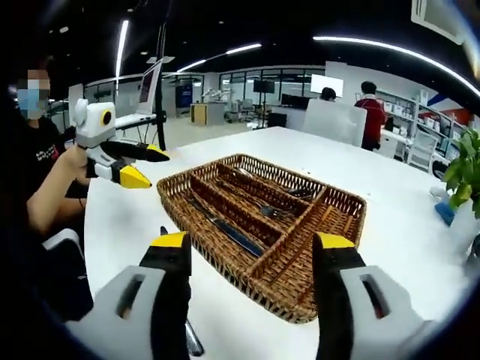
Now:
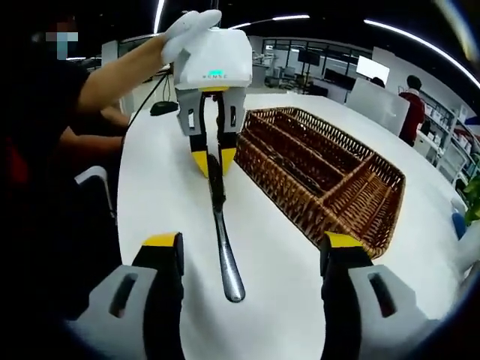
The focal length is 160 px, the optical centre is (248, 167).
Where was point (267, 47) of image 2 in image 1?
[223, 82]
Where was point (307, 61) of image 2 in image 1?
[263, 90]
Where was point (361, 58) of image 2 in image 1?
[313, 76]
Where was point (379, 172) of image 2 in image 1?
[336, 204]
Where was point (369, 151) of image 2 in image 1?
[320, 185]
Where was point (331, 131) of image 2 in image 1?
[278, 173]
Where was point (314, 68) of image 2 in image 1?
[270, 96]
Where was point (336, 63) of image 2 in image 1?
[291, 86]
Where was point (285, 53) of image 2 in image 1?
[241, 86]
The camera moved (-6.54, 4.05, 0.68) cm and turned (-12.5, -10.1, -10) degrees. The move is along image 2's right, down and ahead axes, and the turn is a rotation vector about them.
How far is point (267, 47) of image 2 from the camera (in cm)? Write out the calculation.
Same point in image 1: (223, 82)
Lens distortion: too large to triangulate
Depth ≈ 470.7 cm
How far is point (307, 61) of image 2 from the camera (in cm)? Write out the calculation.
Same point in image 1: (263, 90)
Lens distortion: too large to triangulate
Depth ≈ 291.3 cm
